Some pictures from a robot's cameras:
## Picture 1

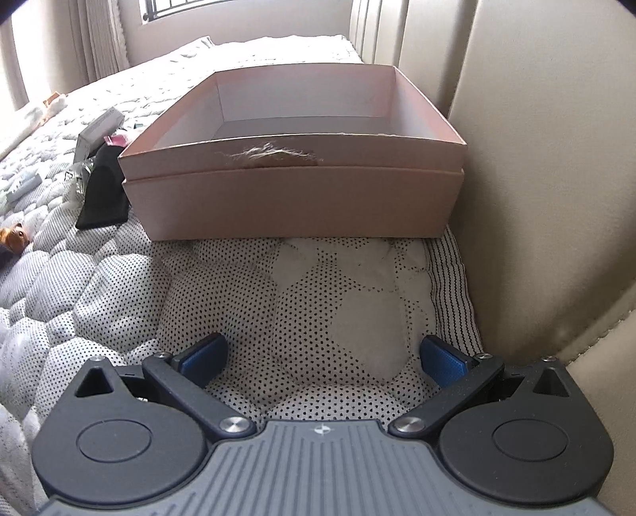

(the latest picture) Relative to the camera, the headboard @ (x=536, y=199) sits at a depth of ten centimetres.
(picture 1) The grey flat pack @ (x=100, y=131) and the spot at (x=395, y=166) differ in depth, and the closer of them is the spot at (x=395, y=166).
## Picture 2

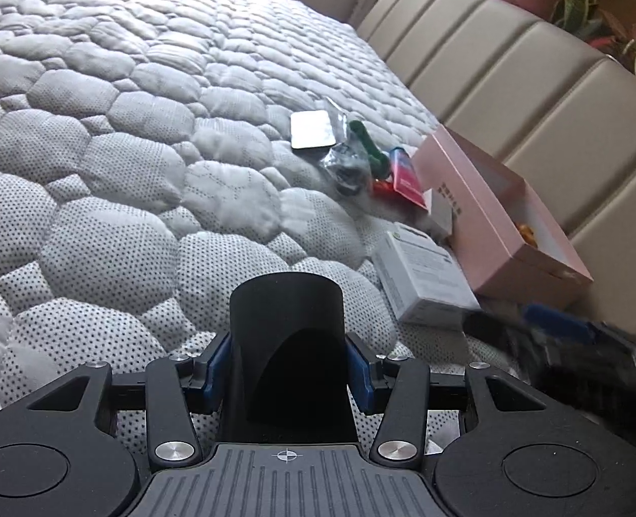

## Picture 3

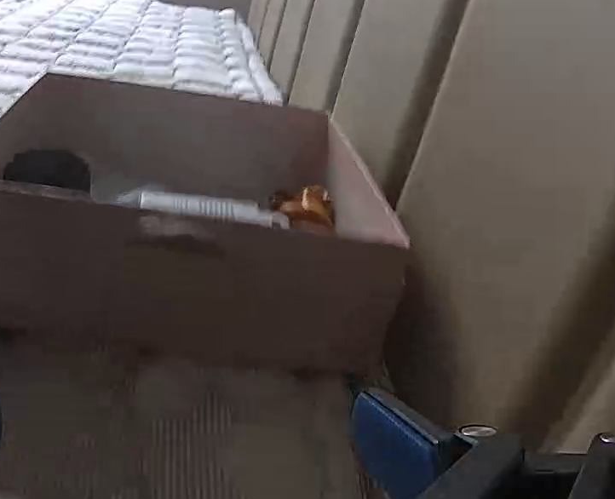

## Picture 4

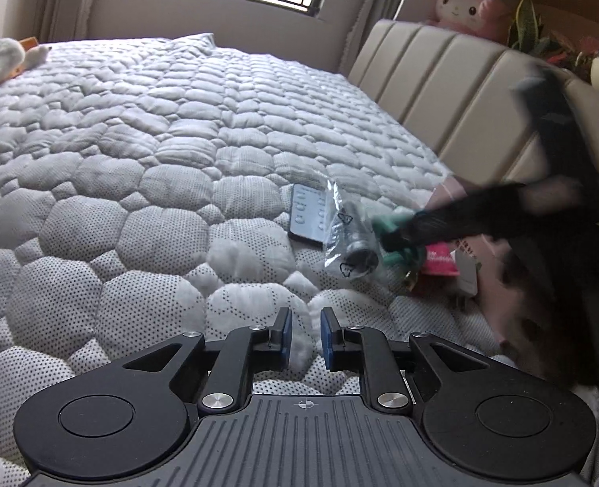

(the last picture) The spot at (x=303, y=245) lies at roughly twenty-five centimetres from the camera.
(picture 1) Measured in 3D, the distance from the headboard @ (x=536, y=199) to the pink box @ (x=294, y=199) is twelve centimetres.
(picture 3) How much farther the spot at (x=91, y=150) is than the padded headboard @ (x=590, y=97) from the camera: twenty-two centimetres.
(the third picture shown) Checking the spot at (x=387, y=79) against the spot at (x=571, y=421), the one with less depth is the spot at (x=571, y=421).
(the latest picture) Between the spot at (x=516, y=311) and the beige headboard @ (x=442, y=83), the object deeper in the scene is the beige headboard @ (x=442, y=83).
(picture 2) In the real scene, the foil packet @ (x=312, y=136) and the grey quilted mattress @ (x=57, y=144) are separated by twenty-two centimetres, point to point.
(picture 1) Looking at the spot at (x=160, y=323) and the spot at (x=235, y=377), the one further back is the spot at (x=160, y=323).
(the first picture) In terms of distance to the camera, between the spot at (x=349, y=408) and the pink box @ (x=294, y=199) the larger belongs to the pink box @ (x=294, y=199).
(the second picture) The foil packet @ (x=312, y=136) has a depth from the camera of thirty-four centimetres.
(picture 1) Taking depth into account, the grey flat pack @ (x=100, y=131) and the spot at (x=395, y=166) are thirty-two centimetres apart.
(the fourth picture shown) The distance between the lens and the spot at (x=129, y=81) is forty-four centimetres.
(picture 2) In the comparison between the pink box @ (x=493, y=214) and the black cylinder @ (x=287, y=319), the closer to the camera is the black cylinder.
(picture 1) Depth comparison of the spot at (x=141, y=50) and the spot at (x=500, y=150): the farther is the spot at (x=141, y=50).
